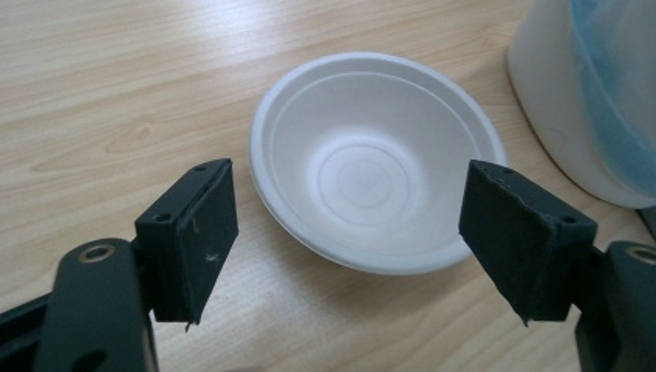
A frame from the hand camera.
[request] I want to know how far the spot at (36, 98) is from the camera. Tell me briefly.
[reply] 217 mm, roughly.
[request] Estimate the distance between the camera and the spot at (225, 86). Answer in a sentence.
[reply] The spot at (225, 86) sits about 238 mm away.
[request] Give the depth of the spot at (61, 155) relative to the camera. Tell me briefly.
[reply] Close to 199 mm.
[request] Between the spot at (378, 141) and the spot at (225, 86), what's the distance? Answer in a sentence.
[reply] It's about 115 mm.
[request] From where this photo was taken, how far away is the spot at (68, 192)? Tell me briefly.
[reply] Estimated at 189 mm.
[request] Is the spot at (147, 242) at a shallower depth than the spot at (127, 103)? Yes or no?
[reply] Yes
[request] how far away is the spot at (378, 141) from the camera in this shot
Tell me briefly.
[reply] About 223 mm.
